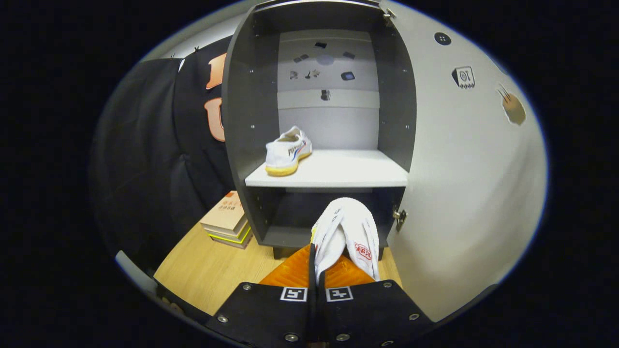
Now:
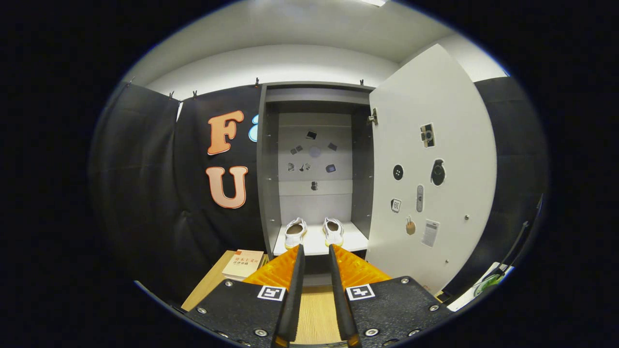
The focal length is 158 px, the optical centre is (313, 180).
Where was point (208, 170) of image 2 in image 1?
[206, 104]
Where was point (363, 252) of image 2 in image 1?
[400, 191]
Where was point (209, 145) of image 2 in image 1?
[208, 81]
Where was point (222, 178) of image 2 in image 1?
[220, 110]
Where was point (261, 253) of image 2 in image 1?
hidden
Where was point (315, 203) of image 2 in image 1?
[327, 117]
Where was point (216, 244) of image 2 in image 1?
[219, 189]
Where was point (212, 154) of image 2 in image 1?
[210, 88]
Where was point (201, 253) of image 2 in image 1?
[201, 201]
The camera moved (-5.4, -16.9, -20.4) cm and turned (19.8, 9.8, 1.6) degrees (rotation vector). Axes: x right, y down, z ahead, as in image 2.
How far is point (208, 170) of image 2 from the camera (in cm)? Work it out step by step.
Same point in image 1: (206, 104)
Lens distortion: too large to triangulate
Depth by eye: about 87.1 cm
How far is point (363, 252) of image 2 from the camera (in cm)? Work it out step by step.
Same point in image 1: (400, 191)
Lens distortion: too large to triangulate
Depth by eye: about 51.6 cm
